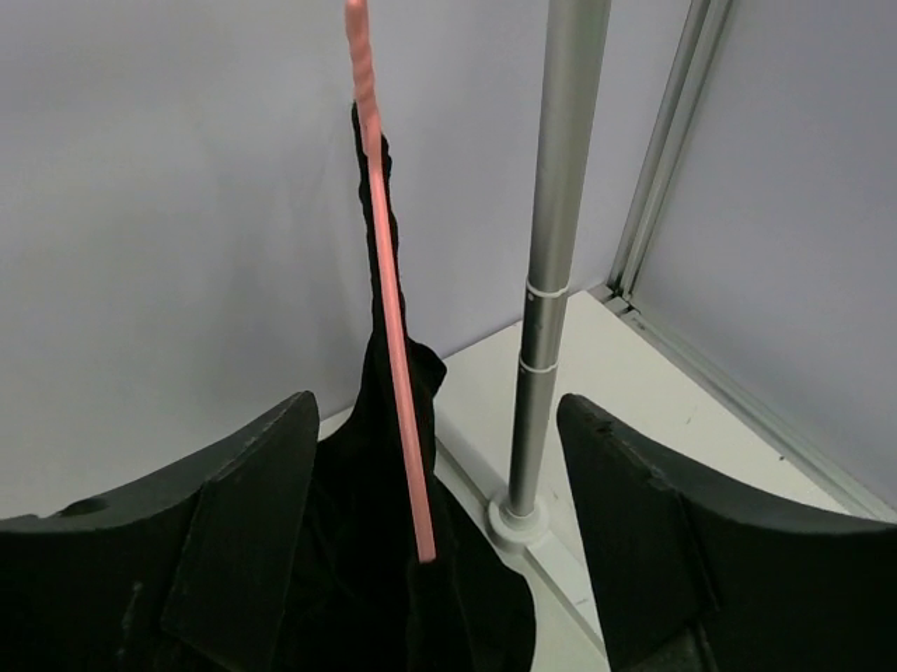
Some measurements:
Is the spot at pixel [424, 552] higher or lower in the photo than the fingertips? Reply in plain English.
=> The spot at pixel [424, 552] is lower in the photo.
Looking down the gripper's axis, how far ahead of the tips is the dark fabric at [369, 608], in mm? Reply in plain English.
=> The remaining forward travel before the fingers are even with the dark fabric at [369, 608] is 37 mm.
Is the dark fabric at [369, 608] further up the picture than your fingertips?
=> No.
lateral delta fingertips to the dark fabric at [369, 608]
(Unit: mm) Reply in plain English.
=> I need to move sideways to line up with the dark fabric at [369, 608], and the move is 64 mm left.
